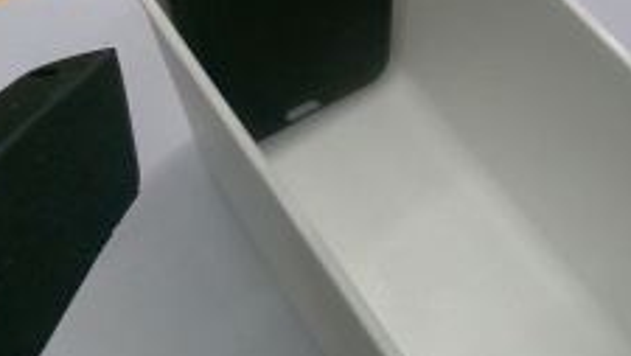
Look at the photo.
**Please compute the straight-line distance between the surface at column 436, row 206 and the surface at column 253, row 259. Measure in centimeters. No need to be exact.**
7 cm

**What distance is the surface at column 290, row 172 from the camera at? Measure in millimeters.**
232 mm

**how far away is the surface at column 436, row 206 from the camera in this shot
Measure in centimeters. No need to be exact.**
23 cm

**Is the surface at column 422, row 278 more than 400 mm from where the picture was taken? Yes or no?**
no

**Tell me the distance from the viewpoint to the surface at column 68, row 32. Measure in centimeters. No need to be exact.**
26 cm

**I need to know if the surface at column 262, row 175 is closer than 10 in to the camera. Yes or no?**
yes

